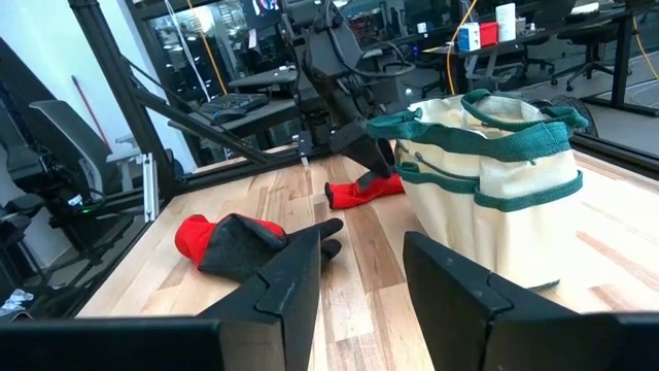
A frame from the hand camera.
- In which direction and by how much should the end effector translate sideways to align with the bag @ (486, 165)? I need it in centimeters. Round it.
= right: 10
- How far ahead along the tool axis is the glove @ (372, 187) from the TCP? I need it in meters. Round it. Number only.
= 0.38
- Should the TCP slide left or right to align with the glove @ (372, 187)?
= right
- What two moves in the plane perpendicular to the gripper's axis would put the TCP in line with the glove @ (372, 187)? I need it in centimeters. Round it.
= right: 5, down: 12
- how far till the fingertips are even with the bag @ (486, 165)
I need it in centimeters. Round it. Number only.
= 13
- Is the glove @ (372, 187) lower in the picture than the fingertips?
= no
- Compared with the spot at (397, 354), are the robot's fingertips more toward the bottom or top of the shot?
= top
